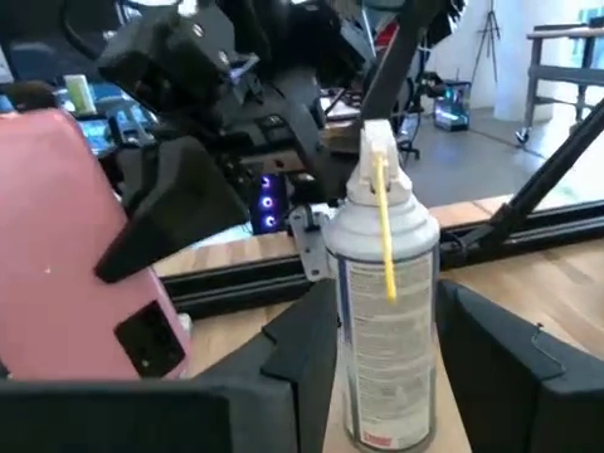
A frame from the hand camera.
sideways and up-down TCP shift to the pink phone:
left by 14.4 cm and down by 5.2 cm
gripper-closest of the thin yellow straw and the spray can near [388, 365]:
the thin yellow straw
fingertips to the pink phone along approach axis:
6.7 cm
